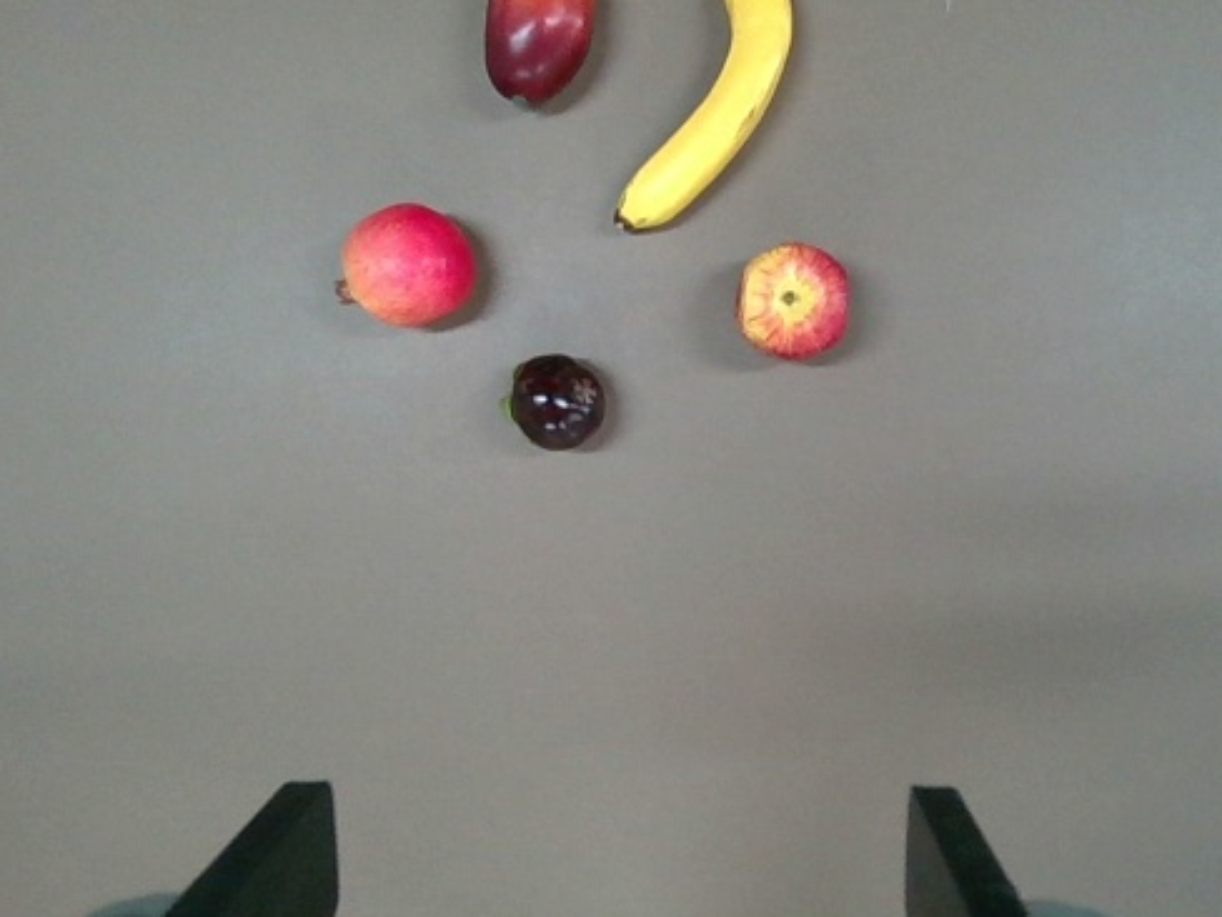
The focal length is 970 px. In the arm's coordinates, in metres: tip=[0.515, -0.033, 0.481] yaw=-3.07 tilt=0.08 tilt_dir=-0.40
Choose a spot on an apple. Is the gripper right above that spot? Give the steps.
Apple: at (792, 301)
Going straight down, the gripper lands at: (719, 523)
Offset right in the picture ~ 0.048 m
Offset up in the picture ~ 0.138 m
Picture right, in the arm's axes = (cos(yaw), sin(yaw)) = (cos(-3.07), sin(-3.07)) = (-0.997, -0.072)
Picture up, in the arm's axes = (-sin(yaw), cos(yaw)) = (0.072, -0.997)
Move = offset right * picture right + offset up * picture up = 0.048 * (-0.997, -0.072) + 0.138 * (0.072, -0.997) = (-0.038, -0.141) m
New position = tip + move = (0.515, -0.033) + (-0.038, -0.141) = (0.477, -0.174) m
Distance to move = sqrt((-0.038)**2 + (-0.141)**2) = 0.146 m
Lined up (within 0.02 m)? 0.146 >= 0.02, so no
